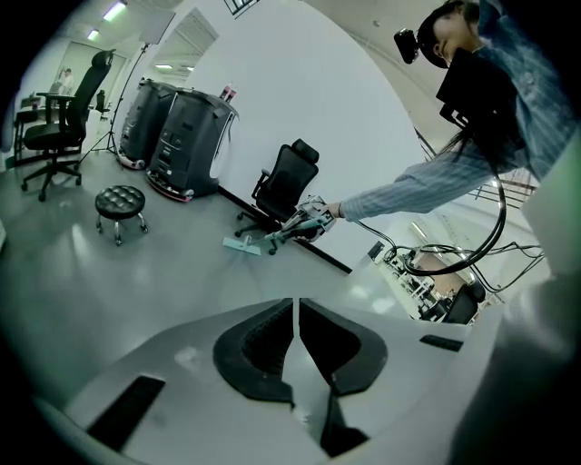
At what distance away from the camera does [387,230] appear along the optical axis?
1849 millimetres

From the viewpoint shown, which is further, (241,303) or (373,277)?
(373,277)

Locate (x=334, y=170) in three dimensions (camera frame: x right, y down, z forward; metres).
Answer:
(0.528, -0.774, 1.607)

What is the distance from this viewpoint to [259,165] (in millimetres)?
1642

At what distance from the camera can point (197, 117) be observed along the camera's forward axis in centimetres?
83.3

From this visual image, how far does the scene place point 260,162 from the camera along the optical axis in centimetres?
162.3

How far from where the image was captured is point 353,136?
1.419m

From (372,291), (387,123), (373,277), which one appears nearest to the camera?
(387,123)

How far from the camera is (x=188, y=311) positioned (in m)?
0.546

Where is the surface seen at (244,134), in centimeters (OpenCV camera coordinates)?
(-60.5, -122.3, 147.1)

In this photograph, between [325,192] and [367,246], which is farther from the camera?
[367,246]

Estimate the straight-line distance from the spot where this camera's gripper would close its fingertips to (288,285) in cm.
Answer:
115.0

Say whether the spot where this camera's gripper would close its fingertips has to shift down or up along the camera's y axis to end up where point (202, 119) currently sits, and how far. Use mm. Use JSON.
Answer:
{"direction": "up", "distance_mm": 1032}

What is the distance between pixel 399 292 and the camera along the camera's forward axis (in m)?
4.098

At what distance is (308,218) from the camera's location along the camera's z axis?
1.565 ft

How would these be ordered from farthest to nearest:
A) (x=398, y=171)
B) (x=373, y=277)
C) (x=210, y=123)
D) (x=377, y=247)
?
(x=377, y=247) → (x=373, y=277) → (x=398, y=171) → (x=210, y=123)

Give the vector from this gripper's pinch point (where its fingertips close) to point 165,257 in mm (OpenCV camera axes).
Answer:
(-811, 111, 568)

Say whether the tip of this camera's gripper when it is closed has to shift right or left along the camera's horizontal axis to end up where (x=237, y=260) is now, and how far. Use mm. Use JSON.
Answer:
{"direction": "left", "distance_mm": 463}

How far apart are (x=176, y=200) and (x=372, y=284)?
11.273 feet

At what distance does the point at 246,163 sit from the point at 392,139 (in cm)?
196.1

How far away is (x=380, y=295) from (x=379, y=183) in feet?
6.836

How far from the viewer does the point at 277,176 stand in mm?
1502

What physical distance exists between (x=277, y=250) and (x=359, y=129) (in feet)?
5.923

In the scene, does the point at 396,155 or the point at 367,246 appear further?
the point at 367,246

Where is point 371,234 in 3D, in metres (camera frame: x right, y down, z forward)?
(1.182, 0.048, 1.888)

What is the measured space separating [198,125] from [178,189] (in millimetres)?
630

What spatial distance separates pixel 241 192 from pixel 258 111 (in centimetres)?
109.2
